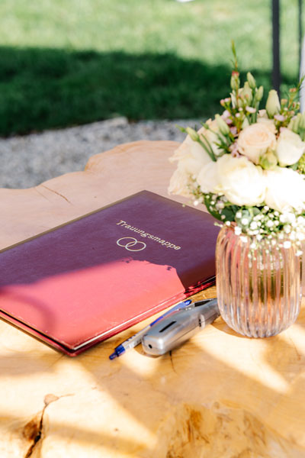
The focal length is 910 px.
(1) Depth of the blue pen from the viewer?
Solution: 41.2 in
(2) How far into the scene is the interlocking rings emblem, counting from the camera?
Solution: 46.5 in
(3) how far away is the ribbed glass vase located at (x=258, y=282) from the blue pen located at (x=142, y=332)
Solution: 5.8 in
